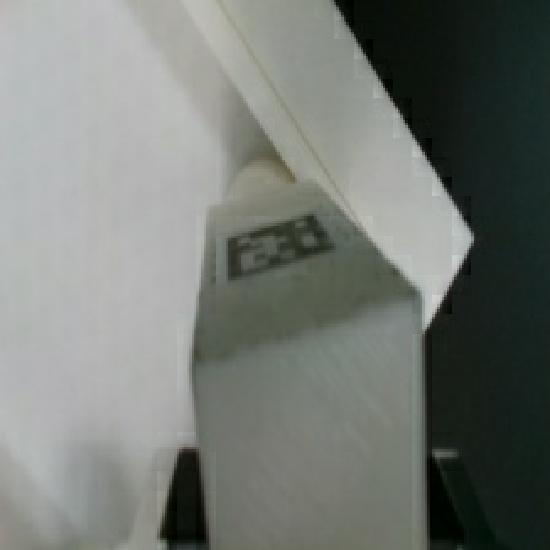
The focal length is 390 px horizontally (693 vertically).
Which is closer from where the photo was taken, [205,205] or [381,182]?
[381,182]

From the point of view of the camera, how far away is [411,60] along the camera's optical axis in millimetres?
136

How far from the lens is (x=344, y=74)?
0.110 m

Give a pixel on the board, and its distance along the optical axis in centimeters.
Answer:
[99,271], 14.7 centimeters

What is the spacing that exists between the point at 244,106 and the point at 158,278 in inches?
1.92

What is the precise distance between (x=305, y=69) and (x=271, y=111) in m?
0.012

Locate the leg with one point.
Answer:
(308, 369)

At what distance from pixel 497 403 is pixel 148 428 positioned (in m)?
0.139

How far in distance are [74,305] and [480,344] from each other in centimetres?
15.6

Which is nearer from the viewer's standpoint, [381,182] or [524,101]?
[381,182]

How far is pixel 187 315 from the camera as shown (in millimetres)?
149

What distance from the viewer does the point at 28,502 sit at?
162 mm

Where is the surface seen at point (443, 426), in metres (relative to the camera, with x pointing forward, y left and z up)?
(0.156, -0.066, -0.035)

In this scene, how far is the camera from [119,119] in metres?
0.138

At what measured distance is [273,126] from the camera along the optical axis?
0.112 m

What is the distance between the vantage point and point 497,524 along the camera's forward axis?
0.535 feet

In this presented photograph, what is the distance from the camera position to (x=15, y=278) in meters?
0.147

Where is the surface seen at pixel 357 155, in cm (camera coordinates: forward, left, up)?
(11.3, -2.3, 1.9)
